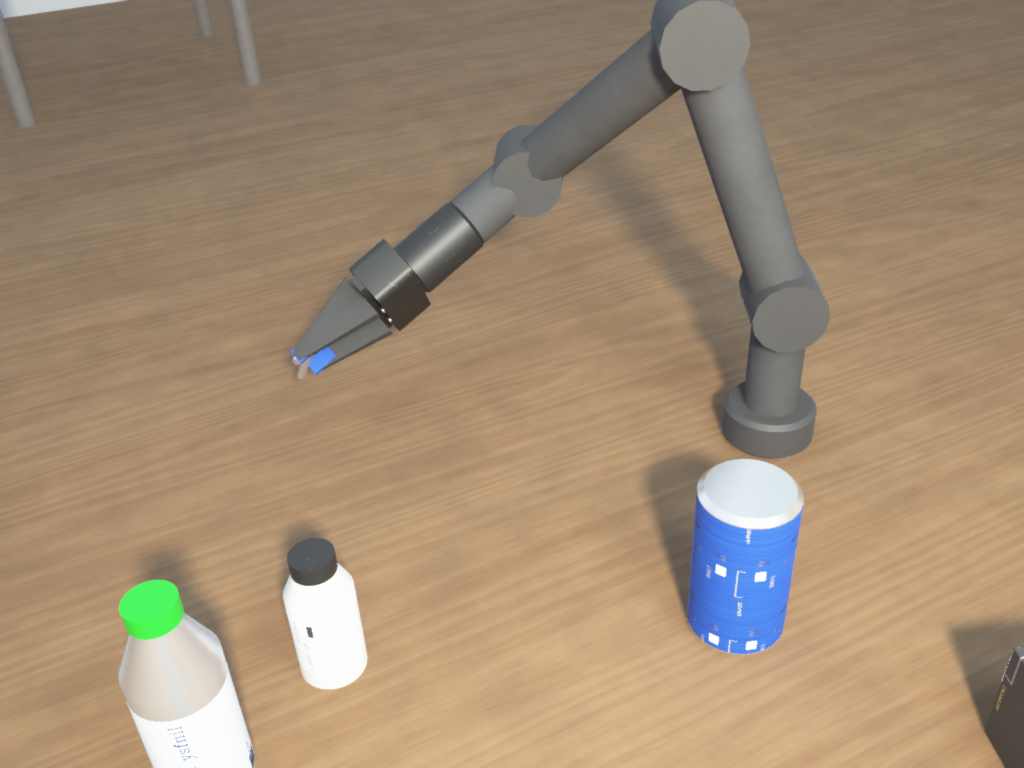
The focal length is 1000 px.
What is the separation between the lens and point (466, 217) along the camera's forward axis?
0.834 meters

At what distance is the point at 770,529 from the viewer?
605 mm

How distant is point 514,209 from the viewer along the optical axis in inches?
33.34

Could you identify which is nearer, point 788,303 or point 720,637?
point 720,637

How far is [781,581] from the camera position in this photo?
2.093ft

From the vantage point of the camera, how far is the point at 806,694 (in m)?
0.644

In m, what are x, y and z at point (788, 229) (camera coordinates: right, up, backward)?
(0.208, 0.116, -0.749)

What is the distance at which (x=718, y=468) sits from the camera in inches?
25.42

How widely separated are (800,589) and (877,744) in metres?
0.131

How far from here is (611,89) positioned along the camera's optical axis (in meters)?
0.728

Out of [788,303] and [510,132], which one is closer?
[788,303]

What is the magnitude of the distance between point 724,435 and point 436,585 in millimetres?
290

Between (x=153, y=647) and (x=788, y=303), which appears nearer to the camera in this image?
(x=153, y=647)

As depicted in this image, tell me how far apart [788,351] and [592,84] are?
0.843ft

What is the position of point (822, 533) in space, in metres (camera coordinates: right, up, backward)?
(0.239, -0.115, -0.766)

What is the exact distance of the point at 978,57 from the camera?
1.714m

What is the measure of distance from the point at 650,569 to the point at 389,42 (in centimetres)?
149.6

